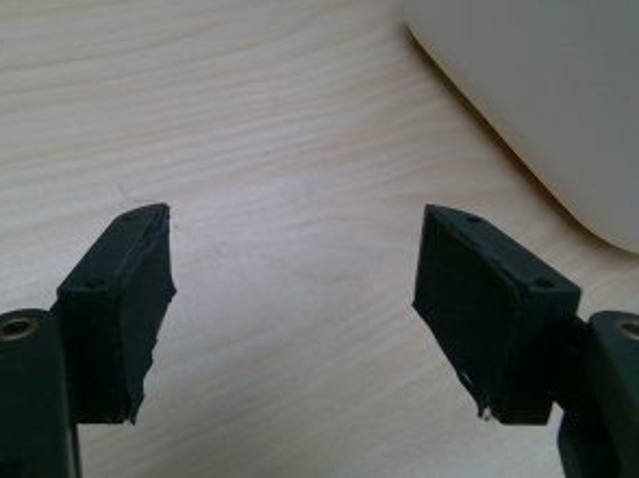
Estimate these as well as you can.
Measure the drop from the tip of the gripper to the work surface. 4.1 centimetres
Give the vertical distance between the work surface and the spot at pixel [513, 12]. 4.9 centimetres
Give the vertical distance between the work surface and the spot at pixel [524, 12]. 5.2 centimetres
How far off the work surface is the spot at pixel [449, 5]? 3.4 centimetres
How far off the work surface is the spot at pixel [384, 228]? 0.0 centimetres
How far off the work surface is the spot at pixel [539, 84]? 3.7 centimetres
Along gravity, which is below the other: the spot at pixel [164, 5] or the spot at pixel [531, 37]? The spot at pixel [164, 5]
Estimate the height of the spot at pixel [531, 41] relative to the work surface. 4.6 centimetres
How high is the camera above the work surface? 13.8 centimetres
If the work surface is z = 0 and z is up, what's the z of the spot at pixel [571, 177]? 1.9 centimetres
